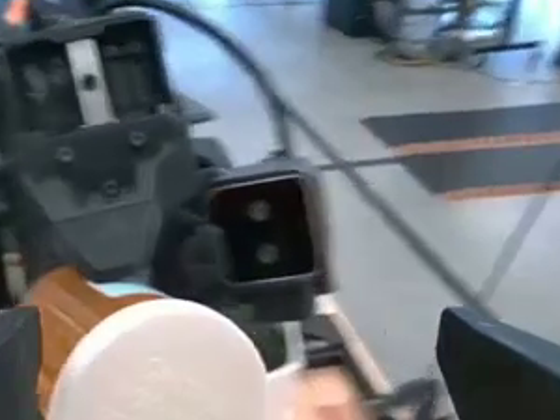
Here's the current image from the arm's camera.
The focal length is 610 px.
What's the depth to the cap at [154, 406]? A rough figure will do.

0.1 metres

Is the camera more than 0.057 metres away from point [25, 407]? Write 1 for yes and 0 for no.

1

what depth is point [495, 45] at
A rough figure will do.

5.1 metres

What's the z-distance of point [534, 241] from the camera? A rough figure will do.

2.9 metres

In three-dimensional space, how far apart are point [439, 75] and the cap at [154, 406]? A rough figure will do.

5.0 metres

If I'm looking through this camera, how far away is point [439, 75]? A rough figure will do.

4.9 metres

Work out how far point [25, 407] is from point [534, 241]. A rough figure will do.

3.0 metres

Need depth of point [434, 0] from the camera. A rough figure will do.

5.1 metres

